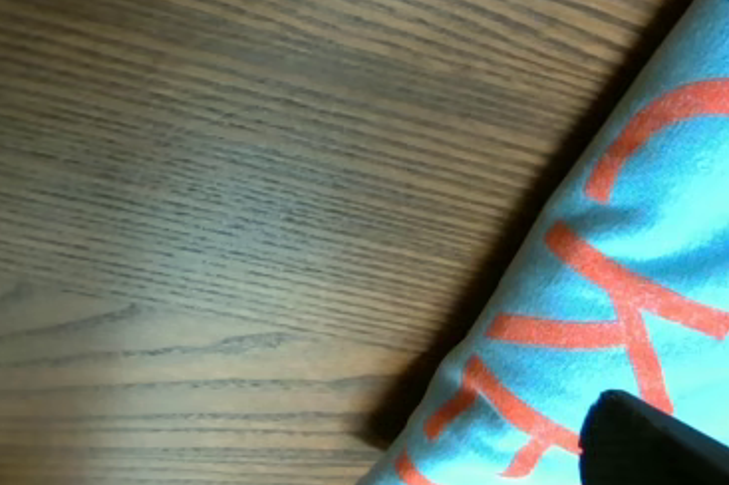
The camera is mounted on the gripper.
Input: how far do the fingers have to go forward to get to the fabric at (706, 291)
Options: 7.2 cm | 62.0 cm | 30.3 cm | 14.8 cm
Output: 7.2 cm
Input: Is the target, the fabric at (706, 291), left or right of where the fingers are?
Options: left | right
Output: right
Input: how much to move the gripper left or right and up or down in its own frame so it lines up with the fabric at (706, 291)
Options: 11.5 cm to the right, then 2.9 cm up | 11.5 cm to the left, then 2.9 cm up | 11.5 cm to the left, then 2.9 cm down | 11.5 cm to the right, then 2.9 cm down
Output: 11.5 cm to the right, then 2.9 cm down
